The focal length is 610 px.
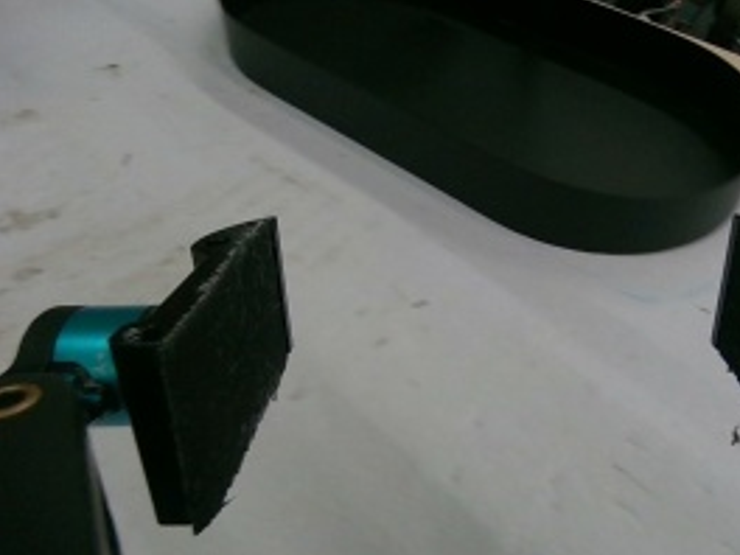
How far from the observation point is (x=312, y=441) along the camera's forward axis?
18.1 cm

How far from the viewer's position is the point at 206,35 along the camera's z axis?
358 mm

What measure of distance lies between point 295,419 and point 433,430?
0.041 meters

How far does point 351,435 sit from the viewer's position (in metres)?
0.181

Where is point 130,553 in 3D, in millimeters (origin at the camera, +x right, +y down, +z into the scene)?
(-60, 70, 161)

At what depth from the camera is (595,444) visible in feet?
0.576

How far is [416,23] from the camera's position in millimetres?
371

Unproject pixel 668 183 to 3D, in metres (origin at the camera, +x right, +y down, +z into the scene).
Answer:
(0.135, -0.043, 0.262)

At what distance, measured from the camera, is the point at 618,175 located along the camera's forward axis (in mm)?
266

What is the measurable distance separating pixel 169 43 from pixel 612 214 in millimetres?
260

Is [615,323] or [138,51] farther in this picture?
[138,51]

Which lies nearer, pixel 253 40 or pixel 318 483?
pixel 318 483

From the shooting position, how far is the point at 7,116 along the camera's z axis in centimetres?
30.0

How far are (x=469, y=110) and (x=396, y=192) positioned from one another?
76 millimetres

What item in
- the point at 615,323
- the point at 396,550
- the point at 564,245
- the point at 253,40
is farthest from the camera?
the point at 253,40

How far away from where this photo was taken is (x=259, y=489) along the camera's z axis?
171mm

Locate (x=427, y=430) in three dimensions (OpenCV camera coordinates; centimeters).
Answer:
(1.8, 4.6, 18.2)

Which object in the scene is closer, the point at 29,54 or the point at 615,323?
the point at 615,323

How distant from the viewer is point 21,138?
0.944 feet

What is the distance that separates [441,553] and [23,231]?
0.634 feet

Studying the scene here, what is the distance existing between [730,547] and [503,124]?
20.9cm

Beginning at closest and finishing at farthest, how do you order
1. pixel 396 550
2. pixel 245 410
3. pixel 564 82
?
pixel 245 410 → pixel 396 550 → pixel 564 82

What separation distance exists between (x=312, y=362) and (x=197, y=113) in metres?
0.159
